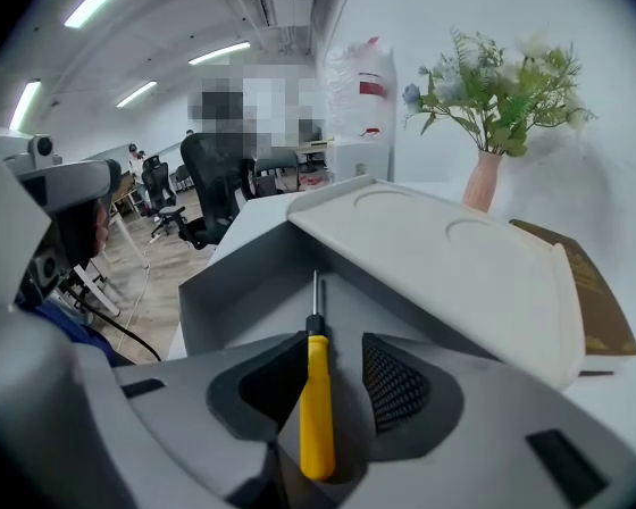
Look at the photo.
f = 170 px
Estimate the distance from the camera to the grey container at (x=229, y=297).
16.7 centimetres
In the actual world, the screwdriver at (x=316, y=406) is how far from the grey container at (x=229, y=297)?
12.8 centimetres
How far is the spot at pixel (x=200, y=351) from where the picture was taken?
10.9 centimetres
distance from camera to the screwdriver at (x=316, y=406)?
10.3 centimetres
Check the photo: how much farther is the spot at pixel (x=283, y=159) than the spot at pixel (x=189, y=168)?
79.3 centimetres
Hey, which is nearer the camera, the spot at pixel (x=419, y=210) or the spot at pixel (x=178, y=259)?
the spot at pixel (x=419, y=210)
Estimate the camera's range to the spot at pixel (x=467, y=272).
8.7 centimetres
